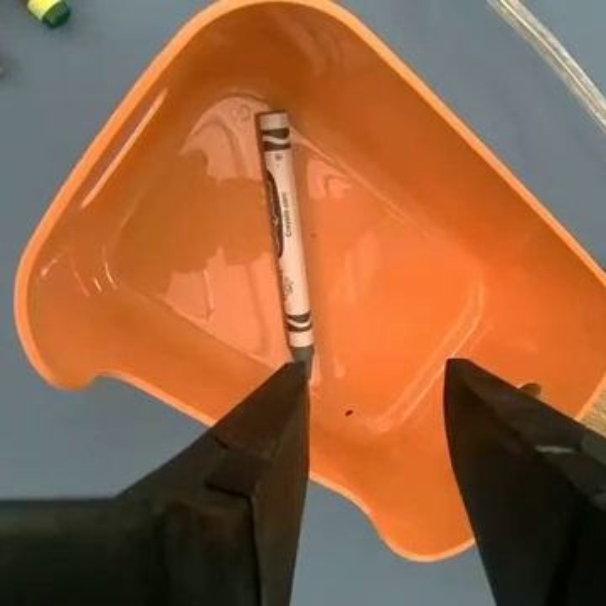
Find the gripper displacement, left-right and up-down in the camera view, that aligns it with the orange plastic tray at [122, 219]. left: 72 mm and up: 21 mm
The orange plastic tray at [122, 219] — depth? 166 mm
